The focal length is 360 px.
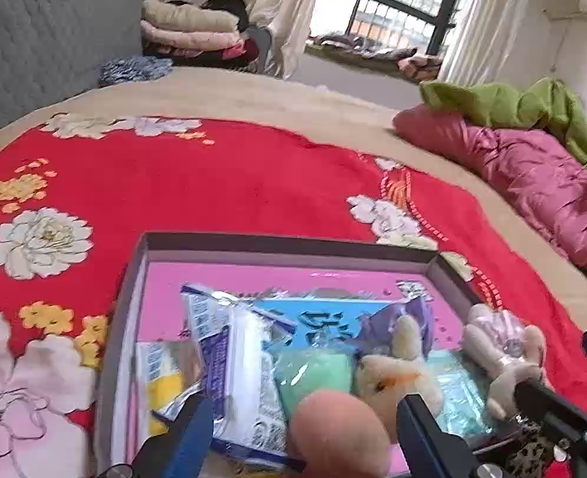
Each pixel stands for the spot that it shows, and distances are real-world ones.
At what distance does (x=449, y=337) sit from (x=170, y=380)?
0.781ft

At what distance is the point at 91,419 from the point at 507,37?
11.753ft

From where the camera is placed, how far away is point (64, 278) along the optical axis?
0.243m

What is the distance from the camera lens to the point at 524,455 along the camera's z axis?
15.1 centimetres

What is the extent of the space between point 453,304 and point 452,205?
1.041 ft

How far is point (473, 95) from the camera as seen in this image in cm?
93.4

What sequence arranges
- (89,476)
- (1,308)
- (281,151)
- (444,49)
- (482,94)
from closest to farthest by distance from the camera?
(89,476) < (1,308) < (281,151) < (482,94) < (444,49)

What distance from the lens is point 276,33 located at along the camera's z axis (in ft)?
7.633

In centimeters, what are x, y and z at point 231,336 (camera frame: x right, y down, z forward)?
(-3.2, 4.8, 17.6)

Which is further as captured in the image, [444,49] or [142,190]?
[444,49]

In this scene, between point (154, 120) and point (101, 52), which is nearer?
point (154, 120)

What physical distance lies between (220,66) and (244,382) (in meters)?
1.828

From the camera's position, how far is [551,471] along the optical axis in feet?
0.592

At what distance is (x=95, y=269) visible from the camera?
0.266 m

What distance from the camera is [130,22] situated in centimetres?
126.1

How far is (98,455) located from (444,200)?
627mm

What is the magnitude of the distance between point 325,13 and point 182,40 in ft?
6.954

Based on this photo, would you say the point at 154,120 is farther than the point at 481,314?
Yes

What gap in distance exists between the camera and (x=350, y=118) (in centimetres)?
114.0

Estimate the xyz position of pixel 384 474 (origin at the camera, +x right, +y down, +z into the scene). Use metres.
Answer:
(0.040, 0.102, 0.131)

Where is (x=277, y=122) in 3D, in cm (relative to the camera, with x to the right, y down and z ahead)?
(-4.0, -28.2, 84.1)

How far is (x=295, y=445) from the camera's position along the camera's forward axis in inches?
5.89

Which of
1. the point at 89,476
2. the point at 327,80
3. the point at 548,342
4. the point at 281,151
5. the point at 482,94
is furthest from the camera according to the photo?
the point at 327,80
